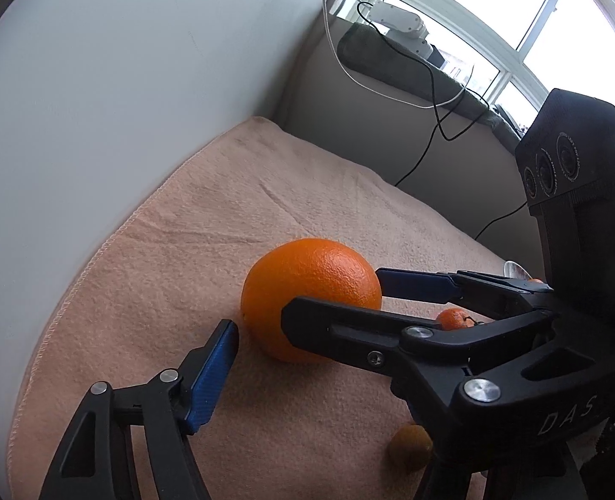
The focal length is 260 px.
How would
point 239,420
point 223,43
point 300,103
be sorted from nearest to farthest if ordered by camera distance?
point 239,420
point 223,43
point 300,103

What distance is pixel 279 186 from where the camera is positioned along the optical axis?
236mm

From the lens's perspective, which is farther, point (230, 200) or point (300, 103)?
point (300, 103)

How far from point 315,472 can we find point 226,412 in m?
0.054

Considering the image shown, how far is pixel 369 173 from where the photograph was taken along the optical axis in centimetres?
33.2

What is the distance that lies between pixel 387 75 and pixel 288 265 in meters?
0.411

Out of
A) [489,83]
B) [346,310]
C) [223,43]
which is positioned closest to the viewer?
[346,310]

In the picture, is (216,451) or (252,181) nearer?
(216,451)

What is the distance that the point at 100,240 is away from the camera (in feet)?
0.389

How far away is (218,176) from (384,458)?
23.8 centimetres

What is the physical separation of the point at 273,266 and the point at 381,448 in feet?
0.400

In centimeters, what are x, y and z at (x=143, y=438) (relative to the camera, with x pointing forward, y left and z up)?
(7.5, 7.4, -8.3)

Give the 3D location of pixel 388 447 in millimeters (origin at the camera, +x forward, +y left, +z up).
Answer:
(116, -47, -116)

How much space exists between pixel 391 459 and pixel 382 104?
475 mm

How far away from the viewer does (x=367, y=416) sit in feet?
0.416

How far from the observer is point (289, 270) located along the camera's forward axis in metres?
0.110

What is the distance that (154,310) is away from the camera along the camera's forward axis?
0.119m

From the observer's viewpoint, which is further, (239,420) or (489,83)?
(489,83)

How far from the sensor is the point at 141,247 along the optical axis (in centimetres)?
13.6

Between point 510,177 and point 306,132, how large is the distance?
42.9 cm

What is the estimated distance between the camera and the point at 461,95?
13.48 inches

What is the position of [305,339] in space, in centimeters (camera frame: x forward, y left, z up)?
(8.7, 0.1, -3.1)

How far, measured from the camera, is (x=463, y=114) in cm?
36.0
